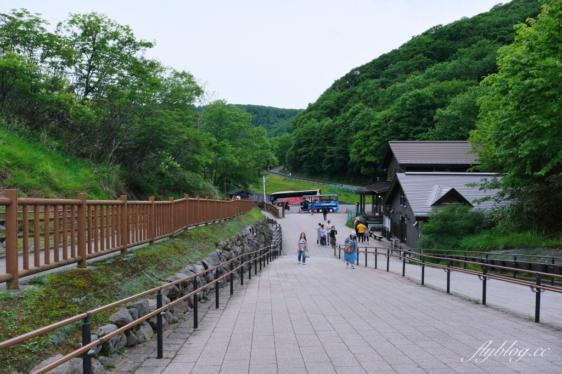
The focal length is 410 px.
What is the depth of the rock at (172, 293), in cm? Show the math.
Edge pixels: (163, 294), (178, 288)
Real span ~ 30.5 cm
Span in the image = sqrt((178 - 163)**2 + (294 - 288)**2) = 16 px
Depth = focal length * real span / span in the image = 410 * 30.5 / 16 = 781.6 cm
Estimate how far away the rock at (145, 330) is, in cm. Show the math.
Edge pixels: (139, 323), (148, 340)
Real span ~ 25.4 cm
Span in the image = sqrt((148 - 139)**2 + (340 - 323)**2) = 19 px
Depth = focal length * real span / span in the image = 410 * 25.4 / 19 = 548.1 cm
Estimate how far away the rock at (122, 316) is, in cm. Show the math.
Edge pixels: (110, 321), (128, 310)
Real span ~ 26.8 cm
Span in the image = sqrt((128 - 110)**2 + (321 - 310)**2) = 21 px
Depth = focal length * real span / span in the image = 410 * 26.8 / 21 = 523.2 cm
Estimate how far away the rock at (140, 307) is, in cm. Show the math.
Edge pixels: (129, 308), (148, 299)
Real span ~ 28.8 cm
Span in the image = sqrt((148 - 129)**2 + (308 - 299)**2) = 21 px
Depth = focal length * real span / span in the image = 410 * 28.8 / 21 = 562.3 cm
